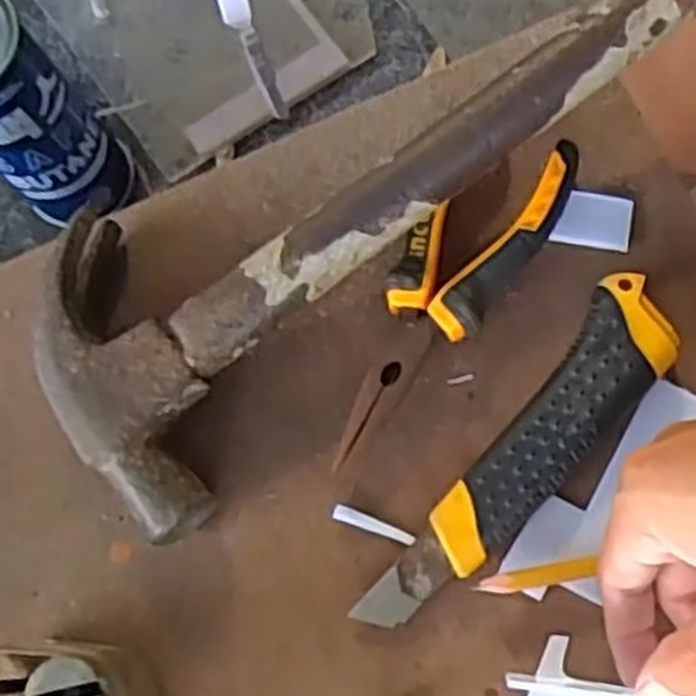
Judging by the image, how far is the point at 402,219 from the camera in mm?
364

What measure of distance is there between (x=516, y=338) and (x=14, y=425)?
20.2 centimetres

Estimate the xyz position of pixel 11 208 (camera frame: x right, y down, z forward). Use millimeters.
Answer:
(-206, -87, 638)

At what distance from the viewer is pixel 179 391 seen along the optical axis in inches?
14.49

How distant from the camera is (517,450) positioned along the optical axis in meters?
0.354

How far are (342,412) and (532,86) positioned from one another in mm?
147

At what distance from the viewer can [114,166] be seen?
610 millimetres

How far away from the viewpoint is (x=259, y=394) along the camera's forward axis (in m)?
0.388

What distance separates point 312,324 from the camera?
39.6 cm

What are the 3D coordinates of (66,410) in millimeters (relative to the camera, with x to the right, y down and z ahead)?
(-102, 24, 371)

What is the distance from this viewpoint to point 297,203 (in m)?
0.409

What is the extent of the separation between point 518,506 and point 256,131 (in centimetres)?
36.1

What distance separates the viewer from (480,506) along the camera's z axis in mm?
352

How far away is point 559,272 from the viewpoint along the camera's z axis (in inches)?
15.16

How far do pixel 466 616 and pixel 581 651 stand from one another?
0.046 m

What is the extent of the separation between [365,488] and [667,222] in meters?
0.169

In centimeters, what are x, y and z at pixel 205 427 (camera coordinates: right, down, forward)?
(-5.4, 3.2, 38.7)

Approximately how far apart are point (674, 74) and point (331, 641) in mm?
334
